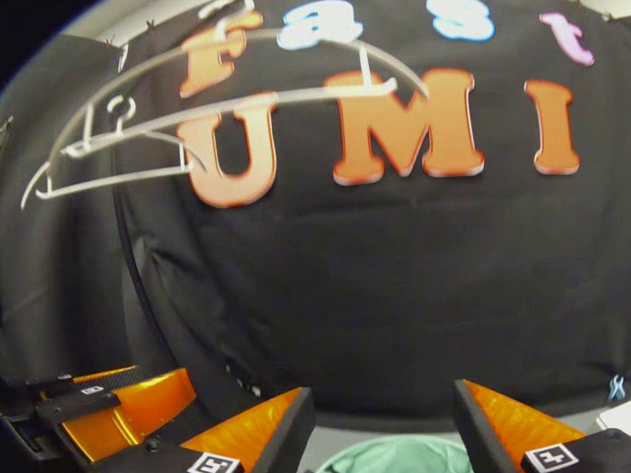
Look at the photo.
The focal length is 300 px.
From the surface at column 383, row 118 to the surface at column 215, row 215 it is 53 centimeters.
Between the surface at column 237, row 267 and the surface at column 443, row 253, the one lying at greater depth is the surface at column 237, row 267.
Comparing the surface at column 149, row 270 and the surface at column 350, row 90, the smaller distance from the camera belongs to the surface at column 350, row 90.
